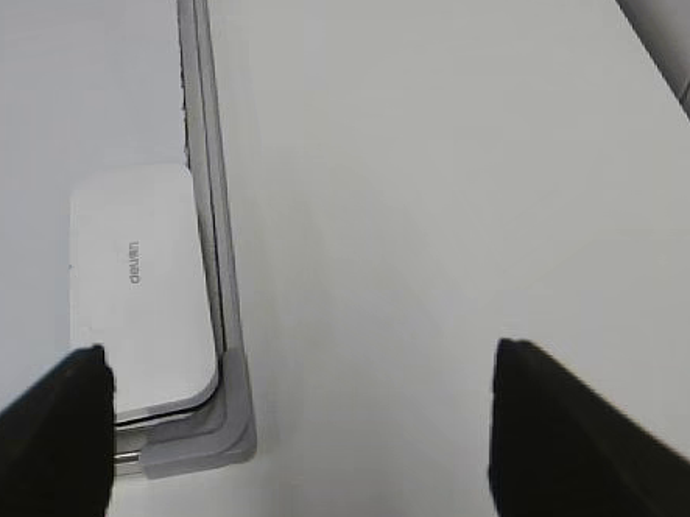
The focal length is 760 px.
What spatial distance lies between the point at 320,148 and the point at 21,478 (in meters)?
0.370

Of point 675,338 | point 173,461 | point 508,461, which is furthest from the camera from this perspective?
point 675,338

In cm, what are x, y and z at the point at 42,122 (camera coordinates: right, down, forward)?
(-17.8, -8.0, 44.2)

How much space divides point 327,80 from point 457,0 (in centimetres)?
11.5

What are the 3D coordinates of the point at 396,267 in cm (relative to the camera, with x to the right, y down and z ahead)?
(2.7, 0.4, 39.7)

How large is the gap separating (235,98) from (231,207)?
0.277ft

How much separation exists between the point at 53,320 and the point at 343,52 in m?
0.247

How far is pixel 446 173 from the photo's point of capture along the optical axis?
43.3cm

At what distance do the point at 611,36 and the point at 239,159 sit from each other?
0.832 feet

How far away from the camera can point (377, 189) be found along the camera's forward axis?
426 millimetres

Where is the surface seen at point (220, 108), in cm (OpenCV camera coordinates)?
(-7.6, -9.2, 46.0)

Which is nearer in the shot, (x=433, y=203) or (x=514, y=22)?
(x=433, y=203)

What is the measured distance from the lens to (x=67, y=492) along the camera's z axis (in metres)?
0.098

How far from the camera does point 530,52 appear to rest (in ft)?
1.605

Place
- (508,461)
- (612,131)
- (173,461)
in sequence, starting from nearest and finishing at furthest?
(508,461) → (173,461) → (612,131)

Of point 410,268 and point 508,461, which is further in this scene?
point 410,268

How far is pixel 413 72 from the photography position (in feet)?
1.570

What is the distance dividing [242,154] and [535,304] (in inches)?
7.17

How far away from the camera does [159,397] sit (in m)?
0.315

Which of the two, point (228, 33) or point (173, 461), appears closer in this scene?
point (173, 461)

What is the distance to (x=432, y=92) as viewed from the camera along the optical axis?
1.536ft

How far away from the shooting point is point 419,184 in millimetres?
428

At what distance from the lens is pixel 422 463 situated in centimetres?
34.0
